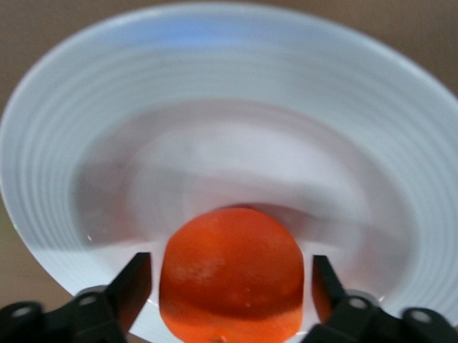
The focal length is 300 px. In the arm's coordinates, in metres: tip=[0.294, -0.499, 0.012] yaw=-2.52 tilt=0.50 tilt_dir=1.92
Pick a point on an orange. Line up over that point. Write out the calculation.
Orange: at (232, 269)
Going straight down, the gripper lands at: (234, 263)
Gap right in the picture ~ 0.006 m
Gap up in the picture ~ 0.034 m
Picture right, in the arm's axes = (cos(yaw), sin(yaw)) = (cos(-2.52), sin(-2.52)) = (-0.813, -0.582)
Picture up, in the arm's axes = (-sin(yaw), cos(yaw)) = (0.582, -0.813)
Move = gap right * picture right + gap up * picture up = 0.006 * (-0.813, -0.582) + 0.034 * (0.582, -0.813) = (0.015, -0.031) m
Target = tip + move = (0.294, -0.499) + (0.015, -0.031) = (0.309, -0.530) m
Distance to move = sqrt(0.015**2 + (-0.031)**2) = 0.034 m
Lined up to begin with (within 0.02 m)? 0.034 >= 0.02, so no
